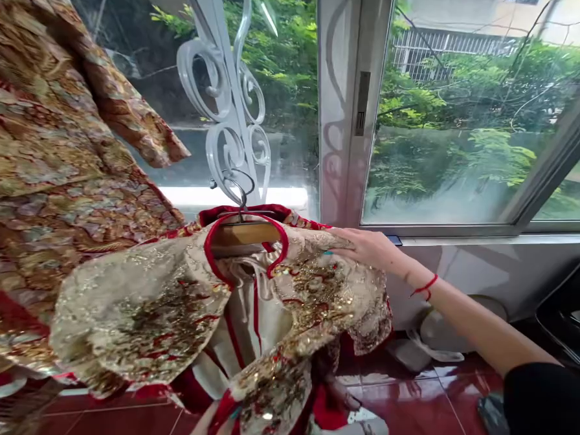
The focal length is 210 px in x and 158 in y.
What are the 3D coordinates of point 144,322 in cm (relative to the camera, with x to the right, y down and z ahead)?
(-18.4, 18.5, 33.8)

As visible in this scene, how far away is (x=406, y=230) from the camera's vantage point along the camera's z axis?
29.87 inches

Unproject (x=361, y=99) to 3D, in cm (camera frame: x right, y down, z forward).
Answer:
(17.9, -40.2, 49.3)

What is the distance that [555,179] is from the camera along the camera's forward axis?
0.544 metres

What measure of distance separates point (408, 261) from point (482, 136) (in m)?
2.229

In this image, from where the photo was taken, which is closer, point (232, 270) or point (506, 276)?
point (232, 270)

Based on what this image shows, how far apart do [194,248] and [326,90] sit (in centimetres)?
55.4

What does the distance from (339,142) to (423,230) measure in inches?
22.32

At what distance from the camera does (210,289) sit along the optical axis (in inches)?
13.51

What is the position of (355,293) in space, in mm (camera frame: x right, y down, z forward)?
(113, 176, 348)

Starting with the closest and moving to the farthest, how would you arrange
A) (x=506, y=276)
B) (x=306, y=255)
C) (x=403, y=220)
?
(x=306, y=255) < (x=403, y=220) < (x=506, y=276)

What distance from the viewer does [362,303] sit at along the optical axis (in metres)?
0.332

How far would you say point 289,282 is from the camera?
0.345m

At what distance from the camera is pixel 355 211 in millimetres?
723

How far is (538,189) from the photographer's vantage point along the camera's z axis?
58.6 cm

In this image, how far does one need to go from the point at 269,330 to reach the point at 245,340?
10.8 centimetres

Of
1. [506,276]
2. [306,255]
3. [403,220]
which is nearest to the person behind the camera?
[306,255]

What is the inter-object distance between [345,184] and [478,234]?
0.695 metres

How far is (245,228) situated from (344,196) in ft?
1.488

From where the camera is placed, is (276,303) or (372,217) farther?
(372,217)

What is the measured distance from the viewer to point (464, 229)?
73.9 cm

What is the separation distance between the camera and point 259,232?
1.080 feet

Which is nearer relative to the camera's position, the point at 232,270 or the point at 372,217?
the point at 232,270
